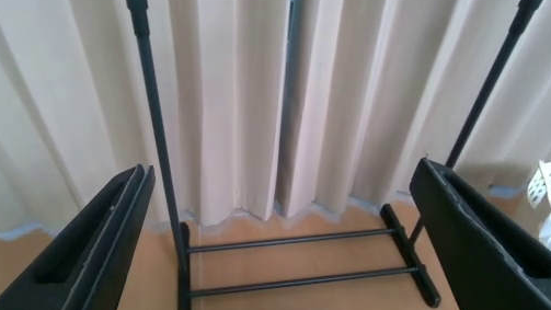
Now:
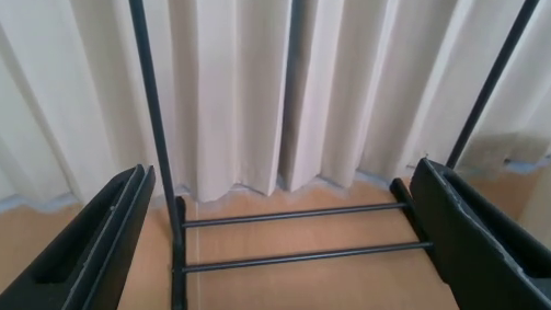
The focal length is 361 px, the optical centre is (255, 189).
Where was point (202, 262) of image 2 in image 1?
[205, 287]
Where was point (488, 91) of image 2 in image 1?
[465, 139]
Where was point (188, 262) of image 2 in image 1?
[193, 287]
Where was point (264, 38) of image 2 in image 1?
[263, 88]
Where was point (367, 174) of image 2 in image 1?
[359, 199]
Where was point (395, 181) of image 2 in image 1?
[385, 207]
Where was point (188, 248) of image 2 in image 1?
[193, 273]
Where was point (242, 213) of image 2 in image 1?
[242, 238]
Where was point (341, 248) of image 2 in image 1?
[334, 273]
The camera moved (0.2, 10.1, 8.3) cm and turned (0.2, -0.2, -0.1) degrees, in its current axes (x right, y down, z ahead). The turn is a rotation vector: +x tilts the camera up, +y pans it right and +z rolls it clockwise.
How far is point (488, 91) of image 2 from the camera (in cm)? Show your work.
Match in image 1: (465, 139)
Lens distortion: small
With the camera's turn undone = (465, 139) rotated by (-0.2, 0.2, 0.1) degrees = (467, 141)
Shift in y = 141 - 91 = 50 px
Pixels from centre = 141 - 189 = -48 px
Depth = (focal length * move down - pixels from centre * move ahead) / shift = (361 * 10.1 - (-48) * 8.3) / 50 = (3646.1 - (-398.4)) / 50 = 4044.5 / 50 = 80.9 cm
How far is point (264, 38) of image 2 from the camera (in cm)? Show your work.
Match in image 1: (263, 88)
Lens distortion: small
With the camera's turn undone = (263, 88) rotated by (-0.2, 0.2, 0.1) degrees = (264, 89)
Shift in y = 89 - 38 = 51 px
Pixels from centre = 89 - 189 = -100 px
Depth = (focal length * move down - pixels from centre * move ahead) / shift = (361 * 10.1 - (-100) * 8.3) / 51 = (3646.1 - (-830)) / 51 = 4476.1 / 51 = 87.8 cm
